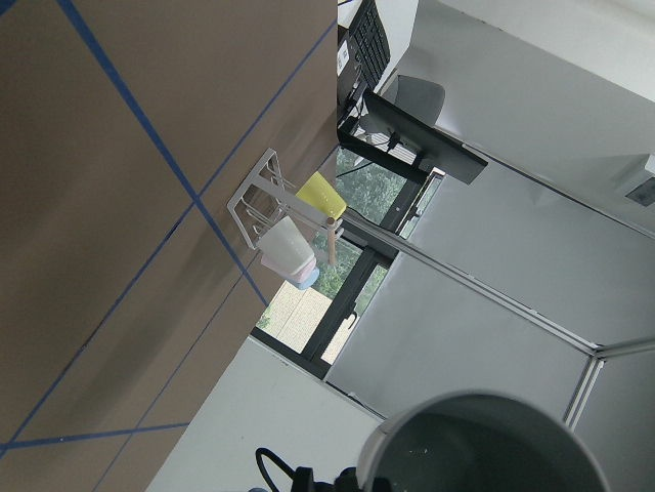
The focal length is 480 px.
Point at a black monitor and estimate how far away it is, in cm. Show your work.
Pixel: (440, 151)
Edges: (368, 113), (477, 174)
Apparent size = √((477 - 368)² + (174 - 113)²) = 125 px
Real size ≈ 31.3 cm
Distance from the camera = focal length × real size / apparent size = 480 × 31.3 / 125 = 120.2 cm
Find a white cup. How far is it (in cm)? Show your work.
Pixel: (282, 243)
Edges: (271, 229), (302, 266)
Apparent size = √((302 - 271)² + (266 - 229)²) = 48 px
Real size ≈ 8.2 cm
Distance from the camera = focal length × real size / apparent size = 480 × 8.2 / 48 = 82.0 cm
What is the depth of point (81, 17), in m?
0.374
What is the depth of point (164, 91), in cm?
51.0
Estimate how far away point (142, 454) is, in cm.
109.7
